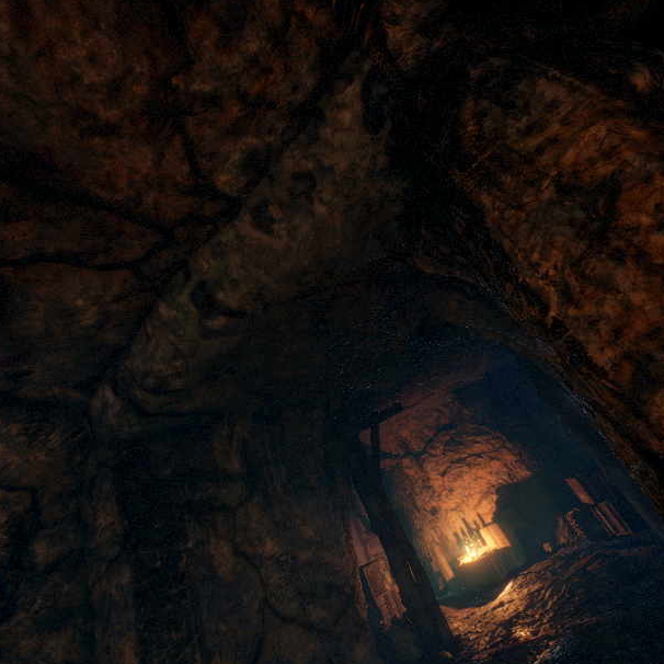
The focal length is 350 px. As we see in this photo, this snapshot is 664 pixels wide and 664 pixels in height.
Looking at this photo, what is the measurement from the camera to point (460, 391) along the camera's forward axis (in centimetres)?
1098

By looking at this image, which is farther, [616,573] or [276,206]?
[616,573]

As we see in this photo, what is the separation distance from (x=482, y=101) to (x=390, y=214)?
55.1 inches

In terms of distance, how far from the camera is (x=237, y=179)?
341cm

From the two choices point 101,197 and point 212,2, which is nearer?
point 212,2

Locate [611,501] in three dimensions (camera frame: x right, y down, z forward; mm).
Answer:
(5978, 3615, 7676)

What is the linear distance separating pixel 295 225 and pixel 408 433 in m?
9.45

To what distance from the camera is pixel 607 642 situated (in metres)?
3.96

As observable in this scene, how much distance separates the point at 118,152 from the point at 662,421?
4.02 m

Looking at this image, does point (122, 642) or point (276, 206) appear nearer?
point (276, 206)

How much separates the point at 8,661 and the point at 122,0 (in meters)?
6.68

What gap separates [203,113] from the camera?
2.87m

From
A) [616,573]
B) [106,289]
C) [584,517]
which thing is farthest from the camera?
[584,517]

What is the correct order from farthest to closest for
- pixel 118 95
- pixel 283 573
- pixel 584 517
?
pixel 584 517
pixel 283 573
pixel 118 95

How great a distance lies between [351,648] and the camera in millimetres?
5871

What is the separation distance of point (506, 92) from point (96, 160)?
312cm

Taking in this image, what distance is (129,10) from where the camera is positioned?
226 cm

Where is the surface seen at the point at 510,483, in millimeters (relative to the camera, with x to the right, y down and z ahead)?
(5120, 4368, 10283)

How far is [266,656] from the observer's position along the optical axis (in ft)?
15.3

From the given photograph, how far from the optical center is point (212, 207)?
11.7 feet

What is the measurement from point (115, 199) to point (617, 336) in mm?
3911

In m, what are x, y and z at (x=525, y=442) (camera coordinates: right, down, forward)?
(5.50, 3.13, 10.16)

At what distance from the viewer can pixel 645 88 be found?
1.88m
